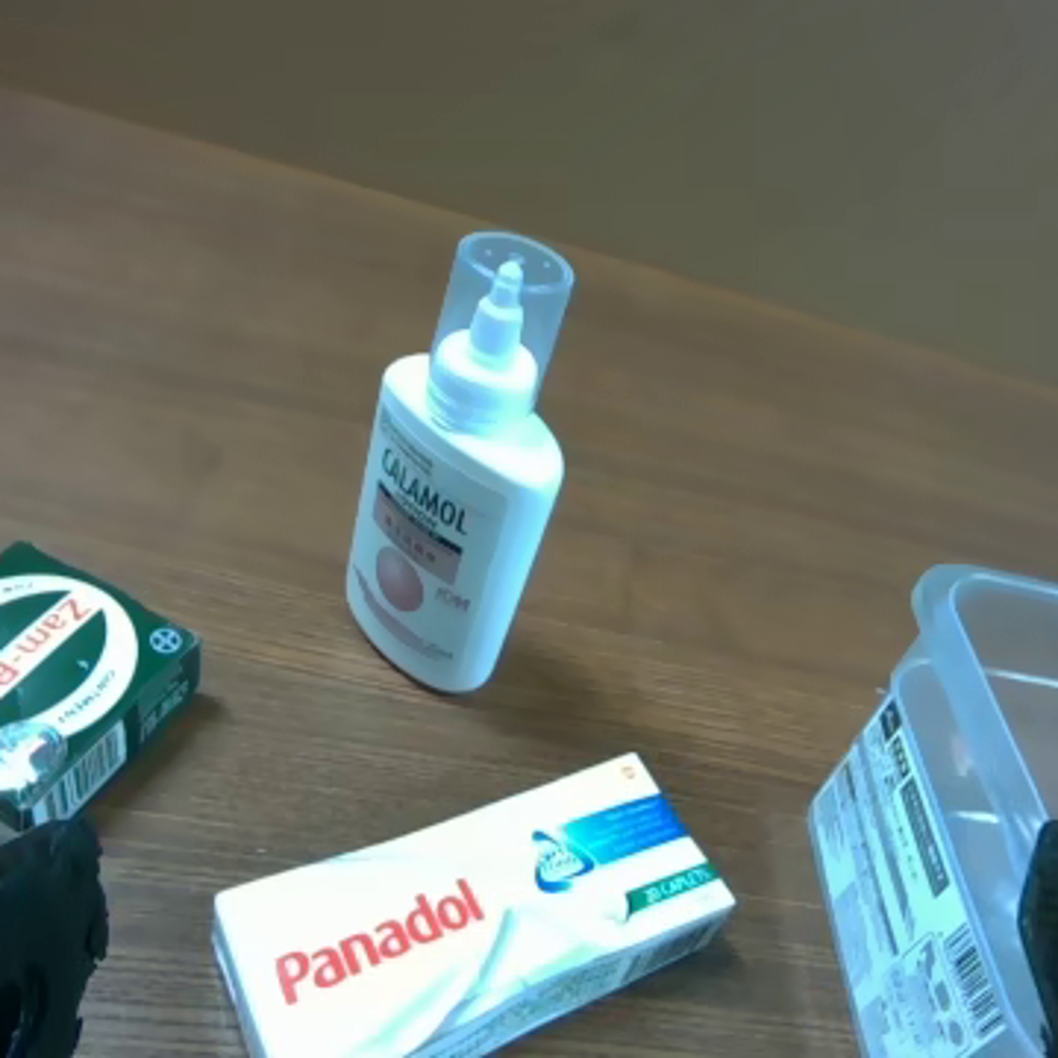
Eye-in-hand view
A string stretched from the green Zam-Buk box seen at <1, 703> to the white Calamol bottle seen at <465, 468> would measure 12.7 cm.
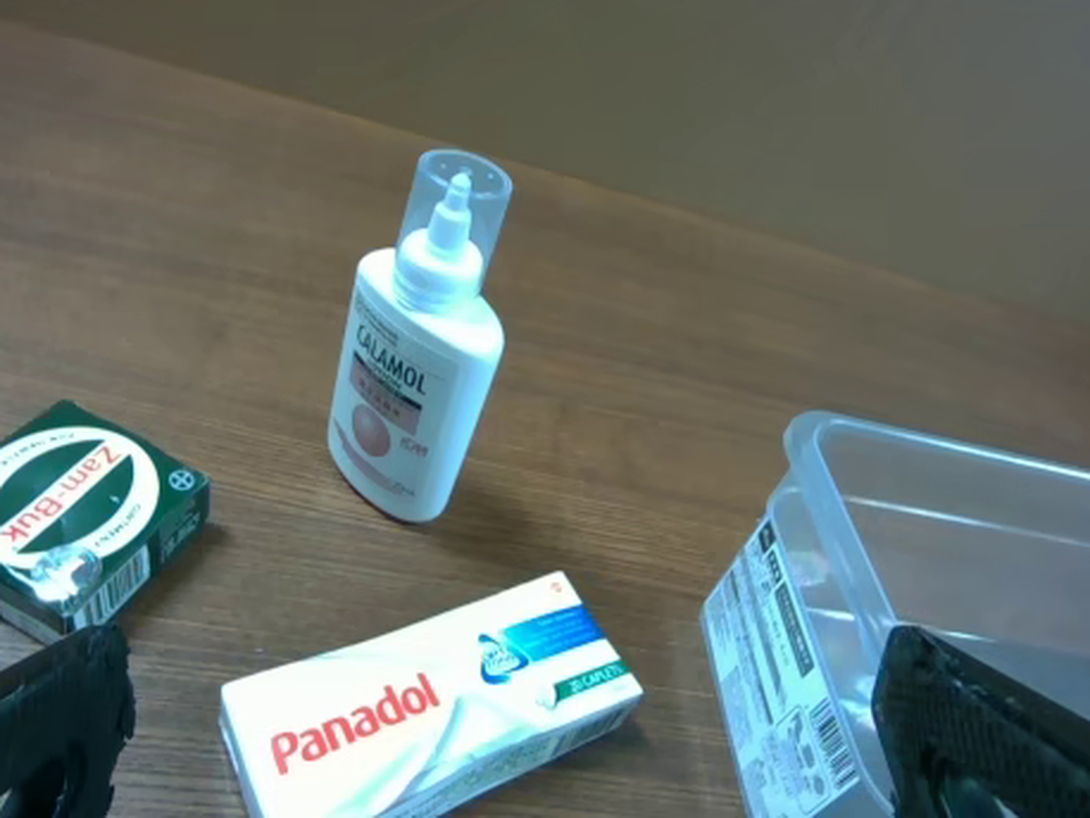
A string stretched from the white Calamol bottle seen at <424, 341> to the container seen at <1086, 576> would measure 27.1 cm.
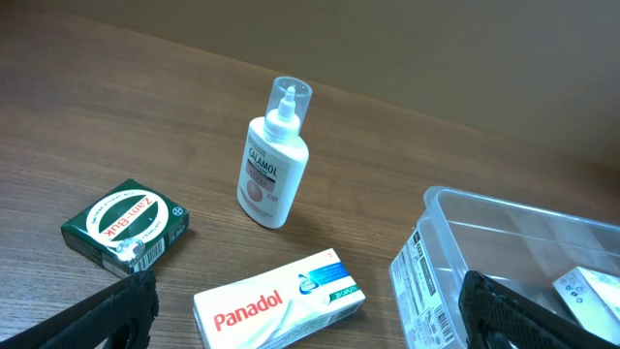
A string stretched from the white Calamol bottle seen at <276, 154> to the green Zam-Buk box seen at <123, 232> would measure 12.7 cm.
